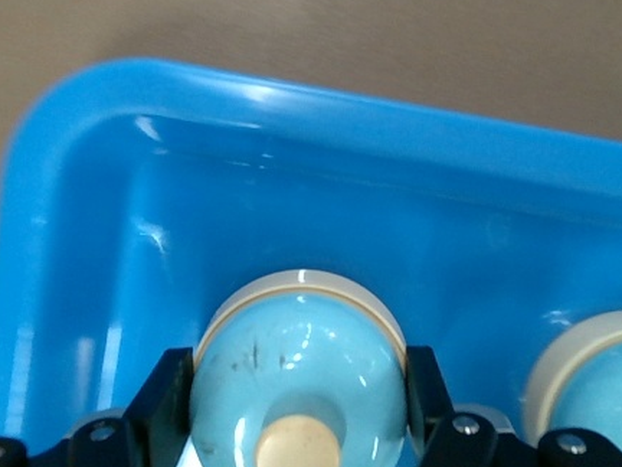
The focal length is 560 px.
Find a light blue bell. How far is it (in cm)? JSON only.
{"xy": [298, 374], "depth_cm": 12.8}
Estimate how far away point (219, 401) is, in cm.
12.9
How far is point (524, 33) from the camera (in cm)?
16.8
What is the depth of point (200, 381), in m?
0.136
